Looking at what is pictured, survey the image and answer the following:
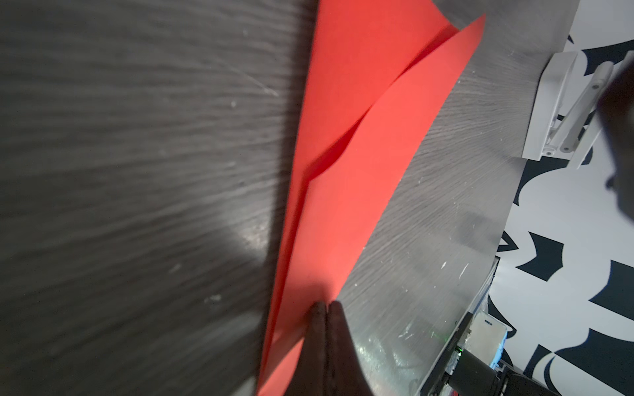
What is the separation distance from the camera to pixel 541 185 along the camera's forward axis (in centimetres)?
48.7

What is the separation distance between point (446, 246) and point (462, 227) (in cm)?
3.6

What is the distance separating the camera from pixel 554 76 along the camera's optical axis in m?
0.295

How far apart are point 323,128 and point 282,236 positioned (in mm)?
34

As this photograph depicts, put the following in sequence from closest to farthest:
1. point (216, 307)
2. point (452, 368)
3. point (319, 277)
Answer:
1. point (216, 307)
2. point (319, 277)
3. point (452, 368)

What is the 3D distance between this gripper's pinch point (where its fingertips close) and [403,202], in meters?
0.070

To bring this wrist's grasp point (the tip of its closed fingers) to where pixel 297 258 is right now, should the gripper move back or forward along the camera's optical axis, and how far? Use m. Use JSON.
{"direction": "back", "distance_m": 0.018}

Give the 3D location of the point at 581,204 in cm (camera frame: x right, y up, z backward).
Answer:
(52.2, -3.0, -44.7)

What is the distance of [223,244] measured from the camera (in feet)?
0.197

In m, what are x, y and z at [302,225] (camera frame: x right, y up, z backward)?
(-0.007, -0.011, -0.073)

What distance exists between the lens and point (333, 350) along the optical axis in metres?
0.067

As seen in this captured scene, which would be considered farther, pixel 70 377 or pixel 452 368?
pixel 452 368

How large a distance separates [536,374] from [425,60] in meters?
0.880

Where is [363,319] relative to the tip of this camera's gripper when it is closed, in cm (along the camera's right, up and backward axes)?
(2.4, -2.2, -3.8)

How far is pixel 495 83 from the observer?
0.179m

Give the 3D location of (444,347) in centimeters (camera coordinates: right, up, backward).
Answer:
(20.0, -24.7, -36.7)

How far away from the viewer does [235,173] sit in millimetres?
57

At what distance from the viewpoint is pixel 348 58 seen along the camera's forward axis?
63mm

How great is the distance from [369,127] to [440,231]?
0.145 meters

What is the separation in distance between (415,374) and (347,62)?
1.124ft

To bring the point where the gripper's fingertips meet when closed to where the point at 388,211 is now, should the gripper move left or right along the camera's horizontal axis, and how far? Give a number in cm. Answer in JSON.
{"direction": "right", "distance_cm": 3.4}

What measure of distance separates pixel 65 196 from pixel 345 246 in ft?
0.258

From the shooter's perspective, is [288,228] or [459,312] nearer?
[288,228]

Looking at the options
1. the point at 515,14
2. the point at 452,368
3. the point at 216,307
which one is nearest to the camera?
the point at 216,307

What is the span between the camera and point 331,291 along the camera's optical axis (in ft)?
0.312

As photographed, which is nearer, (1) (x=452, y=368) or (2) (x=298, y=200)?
(2) (x=298, y=200)

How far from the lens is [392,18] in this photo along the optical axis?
0.067 metres
